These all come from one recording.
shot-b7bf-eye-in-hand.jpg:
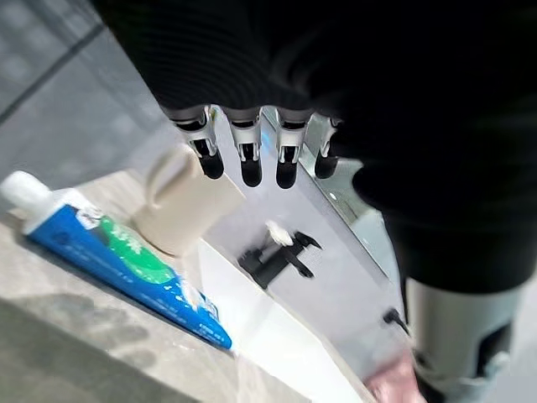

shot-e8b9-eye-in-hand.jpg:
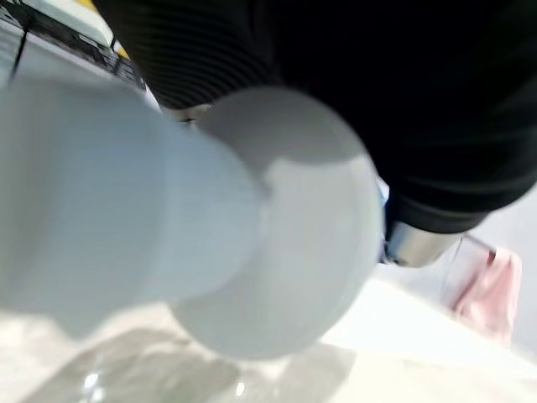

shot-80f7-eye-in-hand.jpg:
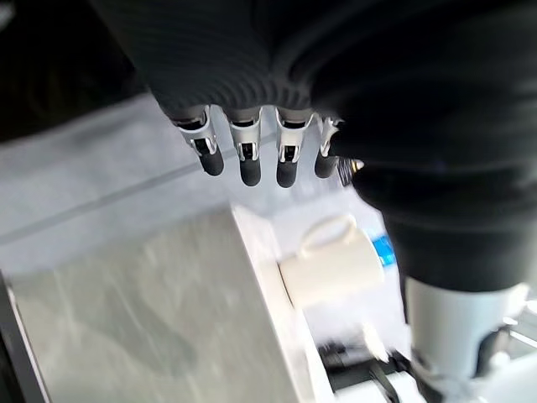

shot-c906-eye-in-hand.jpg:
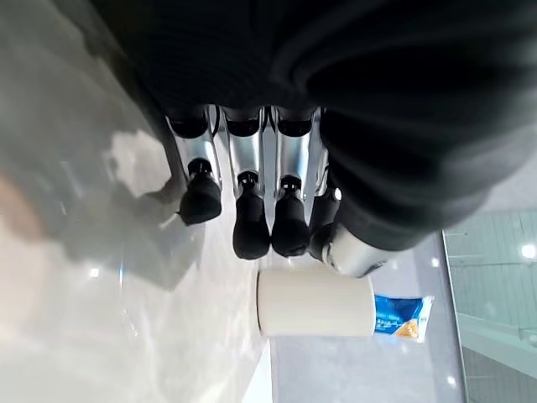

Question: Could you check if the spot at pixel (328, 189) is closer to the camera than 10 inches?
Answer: Yep.

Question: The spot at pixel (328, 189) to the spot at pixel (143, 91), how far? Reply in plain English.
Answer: Roughly 3.8 inches.

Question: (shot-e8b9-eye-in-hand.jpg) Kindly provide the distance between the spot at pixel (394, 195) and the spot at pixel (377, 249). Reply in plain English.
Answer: ~1.0 inches

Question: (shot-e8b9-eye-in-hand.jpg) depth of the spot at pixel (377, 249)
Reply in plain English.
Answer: Estimated at 2.1 inches.

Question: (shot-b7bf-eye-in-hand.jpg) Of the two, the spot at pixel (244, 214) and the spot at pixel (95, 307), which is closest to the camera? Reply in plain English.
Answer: I'd say the spot at pixel (95, 307).

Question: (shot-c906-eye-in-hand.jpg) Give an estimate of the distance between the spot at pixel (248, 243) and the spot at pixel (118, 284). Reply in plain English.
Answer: About 2.1 inches.

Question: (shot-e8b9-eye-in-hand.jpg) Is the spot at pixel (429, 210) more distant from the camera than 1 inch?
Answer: Yep.

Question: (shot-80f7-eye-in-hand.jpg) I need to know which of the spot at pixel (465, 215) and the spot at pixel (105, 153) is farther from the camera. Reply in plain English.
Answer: The spot at pixel (105, 153) sits farther back.

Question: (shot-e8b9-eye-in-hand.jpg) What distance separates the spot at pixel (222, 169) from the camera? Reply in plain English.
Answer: Somewhere near 1.7 inches.

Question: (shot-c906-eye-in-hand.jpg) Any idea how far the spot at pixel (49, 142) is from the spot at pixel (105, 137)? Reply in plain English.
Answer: Best guess: 0.8 inches.

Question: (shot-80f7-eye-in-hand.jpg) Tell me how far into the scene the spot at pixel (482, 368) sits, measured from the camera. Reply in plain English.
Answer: 3.0 inches or so.

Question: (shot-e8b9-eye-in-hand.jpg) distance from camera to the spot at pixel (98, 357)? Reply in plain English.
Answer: Somewhere near 5.4 inches.

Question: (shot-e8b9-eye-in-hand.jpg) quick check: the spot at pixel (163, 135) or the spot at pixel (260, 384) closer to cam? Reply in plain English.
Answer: The spot at pixel (163, 135) is the nearer one.

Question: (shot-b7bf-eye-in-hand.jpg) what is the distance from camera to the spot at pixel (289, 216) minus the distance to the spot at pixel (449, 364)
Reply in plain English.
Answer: Estimated 24.2 inches.

